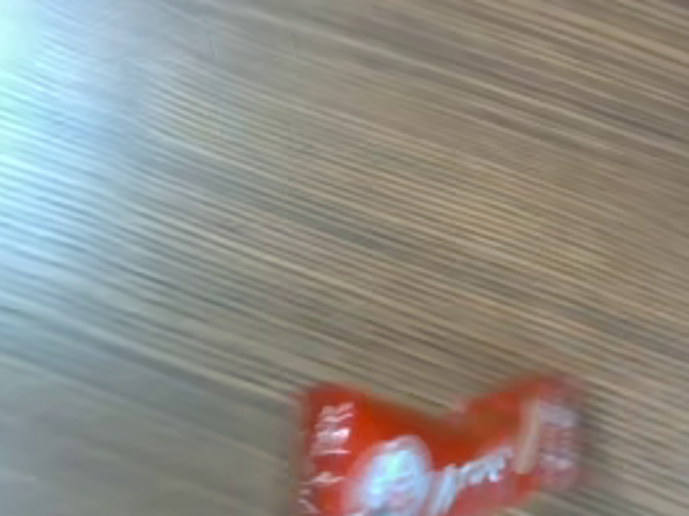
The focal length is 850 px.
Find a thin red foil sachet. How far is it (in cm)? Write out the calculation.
Pixel: (409, 472)
Edge pixels: (299, 484), (576, 474)
Apparent size = √((576 - 299)² + (484 - 474)²) = 277 px
Real size ≈ 8.0 cm
Distance = focal length · real size / apparent size = 850 · 8.0 / 277 = 24.5 cm
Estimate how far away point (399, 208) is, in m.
0.252
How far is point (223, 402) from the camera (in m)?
0.249
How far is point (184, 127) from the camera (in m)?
0.255
